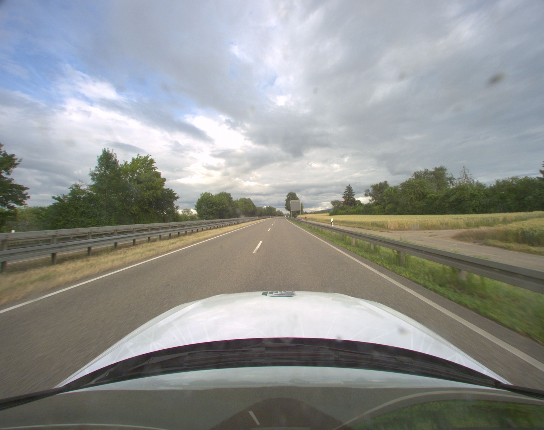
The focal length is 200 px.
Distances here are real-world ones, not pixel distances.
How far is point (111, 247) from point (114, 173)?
56.0ft

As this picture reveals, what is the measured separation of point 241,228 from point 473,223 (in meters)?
24.9

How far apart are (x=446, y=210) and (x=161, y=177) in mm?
54682

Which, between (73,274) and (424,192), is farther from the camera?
(424,192)

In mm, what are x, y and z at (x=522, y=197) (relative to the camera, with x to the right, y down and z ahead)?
(38082, -2509, 31464)

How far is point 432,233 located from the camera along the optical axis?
1889 centimetres

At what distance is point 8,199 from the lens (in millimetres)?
15018

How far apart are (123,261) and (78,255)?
157 inches

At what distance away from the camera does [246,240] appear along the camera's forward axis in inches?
490

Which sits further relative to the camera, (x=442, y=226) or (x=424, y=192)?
(x=424, y=192)

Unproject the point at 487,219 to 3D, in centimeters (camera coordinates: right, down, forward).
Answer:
(2260, 62, 2172)

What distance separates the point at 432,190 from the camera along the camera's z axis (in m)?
53.3

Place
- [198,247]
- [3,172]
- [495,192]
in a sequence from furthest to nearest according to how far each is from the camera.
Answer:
[495,192] → [3,172] → [198,247]

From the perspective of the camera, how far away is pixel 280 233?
54.8 ft

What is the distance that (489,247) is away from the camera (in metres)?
11.1

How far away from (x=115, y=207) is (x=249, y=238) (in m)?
21.5

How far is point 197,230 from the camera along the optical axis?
887 inches

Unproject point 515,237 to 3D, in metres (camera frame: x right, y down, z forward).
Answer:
(13.28, 1.29, 11.26)

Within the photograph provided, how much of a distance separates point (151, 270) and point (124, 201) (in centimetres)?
2799

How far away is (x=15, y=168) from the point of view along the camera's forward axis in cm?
1491

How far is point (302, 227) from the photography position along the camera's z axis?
2482 centimetres

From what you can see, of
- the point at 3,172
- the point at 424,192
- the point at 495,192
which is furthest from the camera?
the point at 424,192

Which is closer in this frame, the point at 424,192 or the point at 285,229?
the point at 285,229
